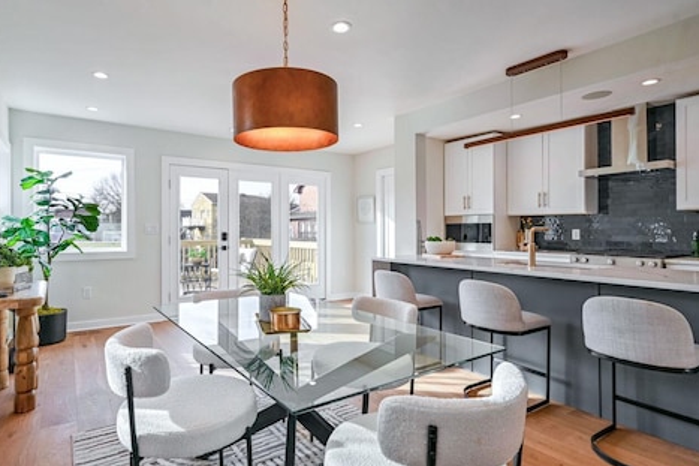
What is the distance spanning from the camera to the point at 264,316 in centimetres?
211

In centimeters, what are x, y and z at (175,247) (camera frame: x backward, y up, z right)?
(-511, -18, -220)

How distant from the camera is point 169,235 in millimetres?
5049

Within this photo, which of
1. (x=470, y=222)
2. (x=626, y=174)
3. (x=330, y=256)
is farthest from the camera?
(x=330, y=256)

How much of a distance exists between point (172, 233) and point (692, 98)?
5.27 metres

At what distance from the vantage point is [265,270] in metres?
2.13

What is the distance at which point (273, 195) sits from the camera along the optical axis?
19.7ft

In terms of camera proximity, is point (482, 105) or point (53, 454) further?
point (482, 105)

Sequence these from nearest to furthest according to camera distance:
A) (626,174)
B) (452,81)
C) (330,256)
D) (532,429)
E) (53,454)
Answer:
(53,454) < (532,429) < (452,81) < (626,174) < (330,256)

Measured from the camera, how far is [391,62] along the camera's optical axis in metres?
3.22

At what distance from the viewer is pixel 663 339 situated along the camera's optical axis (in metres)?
2.15

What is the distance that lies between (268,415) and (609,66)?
10.4 ft

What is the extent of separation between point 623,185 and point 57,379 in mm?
5335

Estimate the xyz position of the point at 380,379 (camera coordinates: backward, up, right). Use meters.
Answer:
(-1.48, -0.49, 0.10)

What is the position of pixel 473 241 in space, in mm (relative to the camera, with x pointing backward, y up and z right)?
(-5273, -93, 1447)

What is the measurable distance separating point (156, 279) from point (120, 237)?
2.18 ft

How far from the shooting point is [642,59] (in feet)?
9.74

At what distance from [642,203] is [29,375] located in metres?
5.27

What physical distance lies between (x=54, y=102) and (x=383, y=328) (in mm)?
3913

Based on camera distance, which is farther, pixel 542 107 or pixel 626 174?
pixel 626 174

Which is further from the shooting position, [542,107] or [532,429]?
[542,107]

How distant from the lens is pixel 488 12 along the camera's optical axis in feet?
8.34

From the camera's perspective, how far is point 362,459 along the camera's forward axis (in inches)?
51.1
